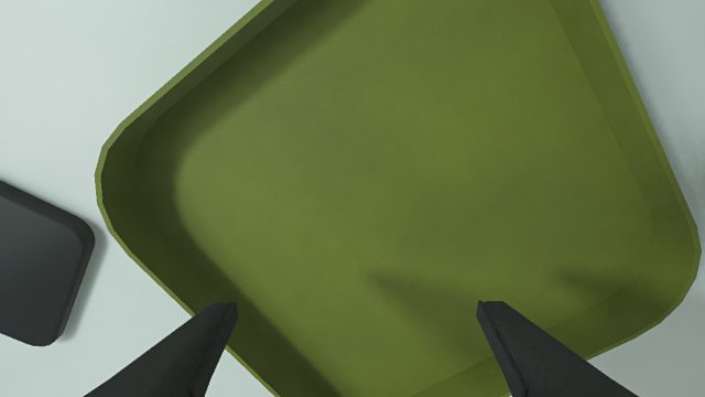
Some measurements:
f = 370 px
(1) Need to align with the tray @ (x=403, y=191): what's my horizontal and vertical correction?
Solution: 2.0 centimetres to the right / 1.8 centimetres up.
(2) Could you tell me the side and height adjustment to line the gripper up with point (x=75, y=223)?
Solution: 12.1 centimetres to the left / 0.4 centimetres up.
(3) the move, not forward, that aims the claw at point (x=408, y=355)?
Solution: 2.6 centimetres to the right / 6.8 centimetres down.
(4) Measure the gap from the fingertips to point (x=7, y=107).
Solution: 16.0 centimetres.
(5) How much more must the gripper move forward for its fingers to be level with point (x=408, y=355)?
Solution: 5.4 centimetres.
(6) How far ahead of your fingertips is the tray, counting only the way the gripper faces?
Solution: 5.3 centimetres.
